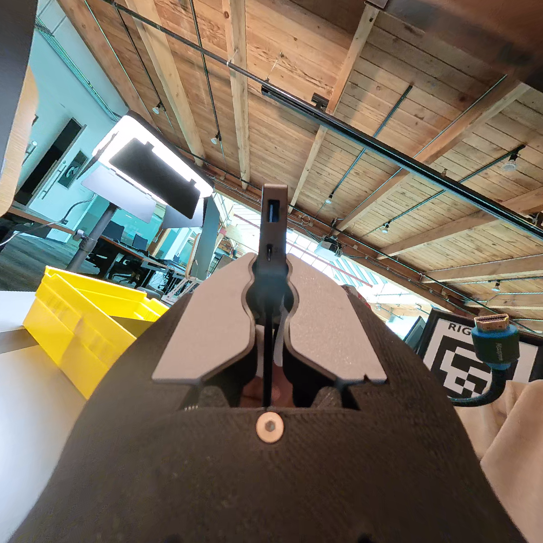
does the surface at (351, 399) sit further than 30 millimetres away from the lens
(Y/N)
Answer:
Y
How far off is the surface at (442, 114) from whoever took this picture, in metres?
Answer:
2.317 metres
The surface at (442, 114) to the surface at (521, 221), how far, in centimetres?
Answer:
145.4 centimetres
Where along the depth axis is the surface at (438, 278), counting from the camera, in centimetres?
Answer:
497.7 centimetres
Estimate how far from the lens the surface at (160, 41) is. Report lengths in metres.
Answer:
2.998 metres
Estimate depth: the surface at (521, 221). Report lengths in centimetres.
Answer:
247.8 centimetres
